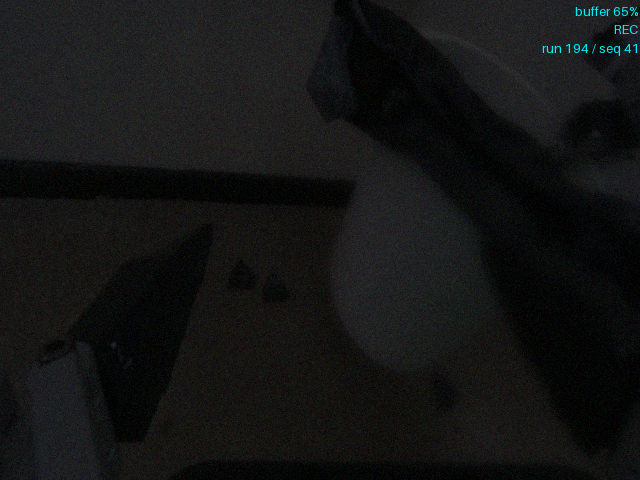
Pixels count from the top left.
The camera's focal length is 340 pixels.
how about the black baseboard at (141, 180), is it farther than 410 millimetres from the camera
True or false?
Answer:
true
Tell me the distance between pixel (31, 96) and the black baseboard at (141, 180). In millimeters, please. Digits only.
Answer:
167
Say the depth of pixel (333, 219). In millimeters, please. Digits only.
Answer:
724
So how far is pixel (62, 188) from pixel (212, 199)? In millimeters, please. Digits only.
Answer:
236
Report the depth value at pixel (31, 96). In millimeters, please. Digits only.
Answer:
464
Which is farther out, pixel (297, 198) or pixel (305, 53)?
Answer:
pixel (297, 198)
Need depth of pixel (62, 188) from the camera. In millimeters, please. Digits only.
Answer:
545
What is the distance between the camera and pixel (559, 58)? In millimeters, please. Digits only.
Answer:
685
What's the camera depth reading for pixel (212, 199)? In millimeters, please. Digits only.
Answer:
642
